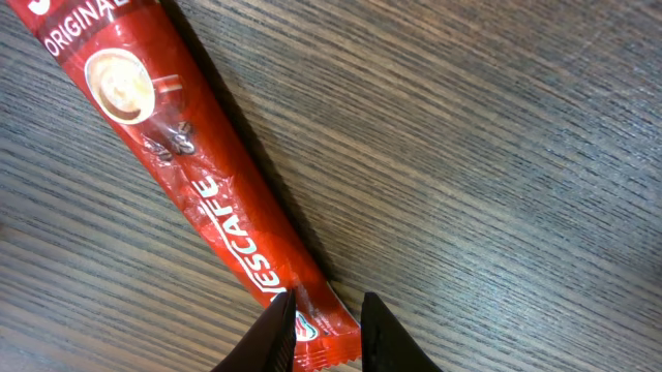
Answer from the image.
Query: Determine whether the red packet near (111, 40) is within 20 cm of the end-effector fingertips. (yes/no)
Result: Yes
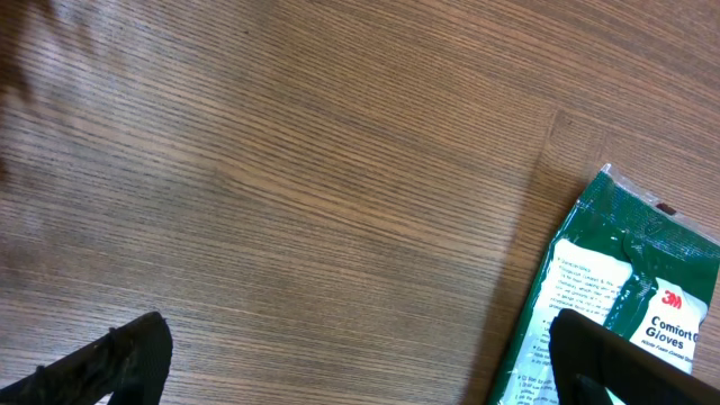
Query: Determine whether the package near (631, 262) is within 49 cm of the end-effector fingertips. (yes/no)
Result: Yes
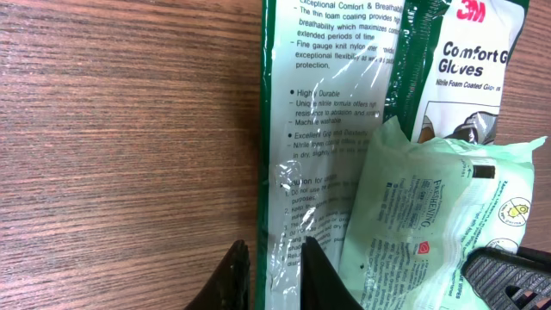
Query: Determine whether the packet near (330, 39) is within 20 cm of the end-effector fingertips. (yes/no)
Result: Yes
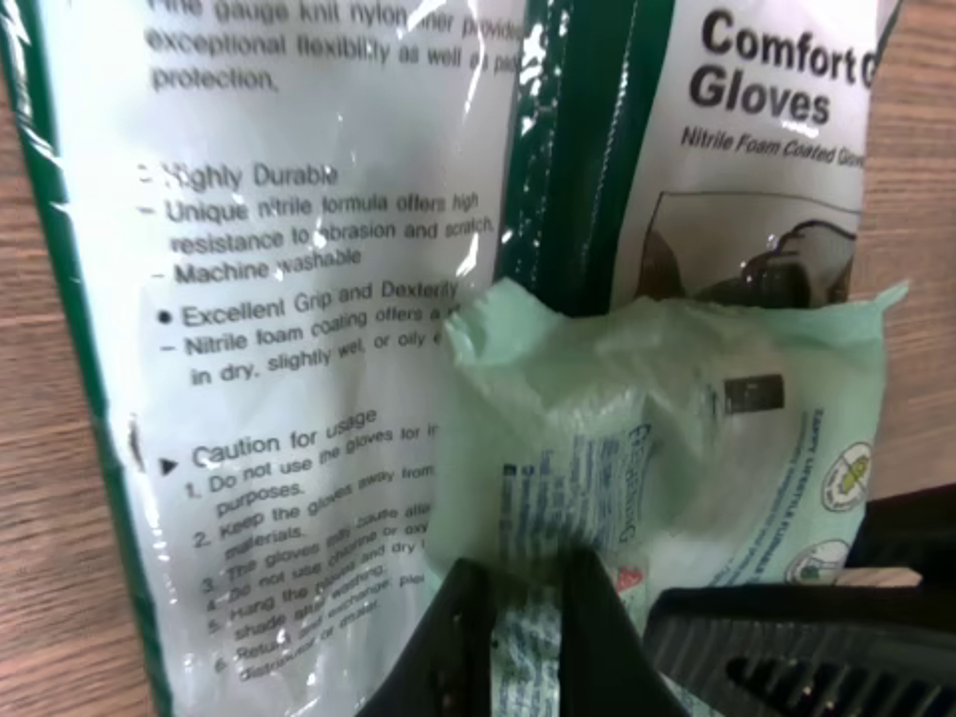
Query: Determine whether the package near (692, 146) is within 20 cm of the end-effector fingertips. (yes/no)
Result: Yes
